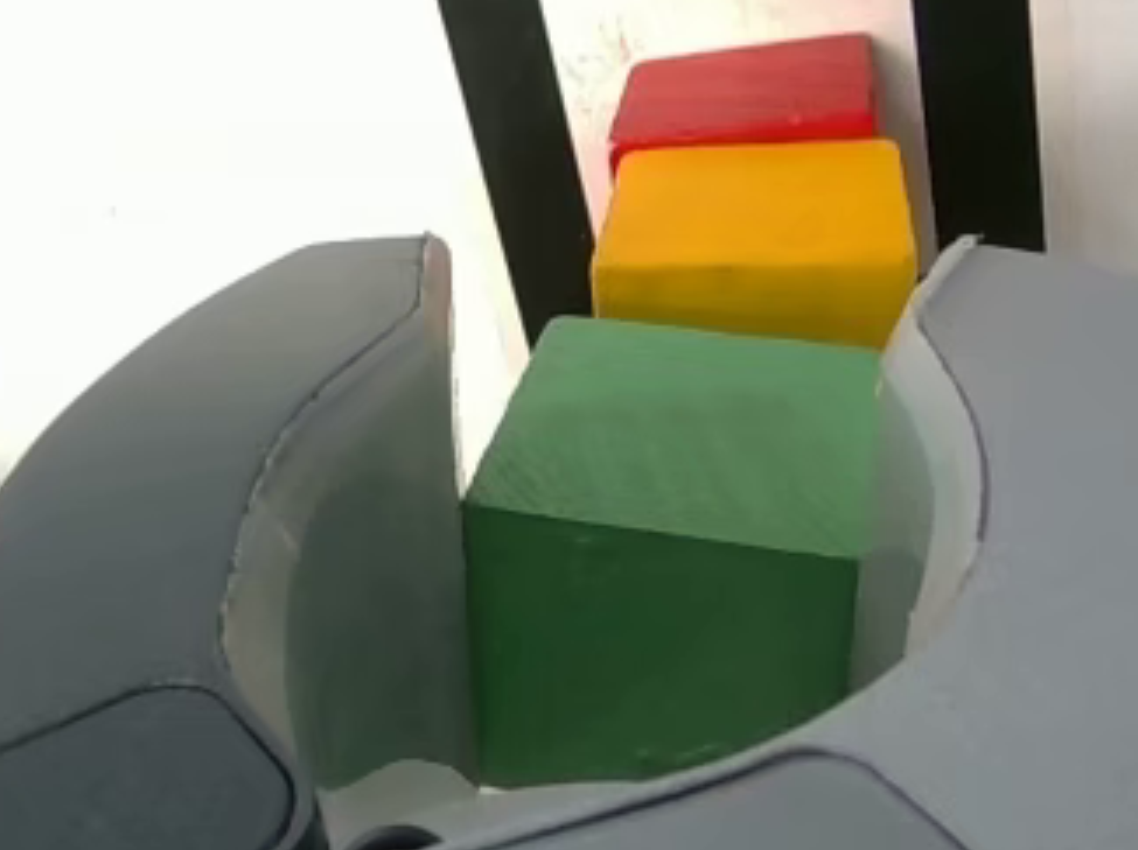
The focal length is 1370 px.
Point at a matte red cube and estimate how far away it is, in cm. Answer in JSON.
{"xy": [782, 92], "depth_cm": 21.3}
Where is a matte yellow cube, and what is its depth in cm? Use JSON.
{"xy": [782, 243], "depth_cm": 17.4}
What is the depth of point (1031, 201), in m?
0.24
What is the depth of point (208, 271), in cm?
28.2
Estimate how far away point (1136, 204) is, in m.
0.24
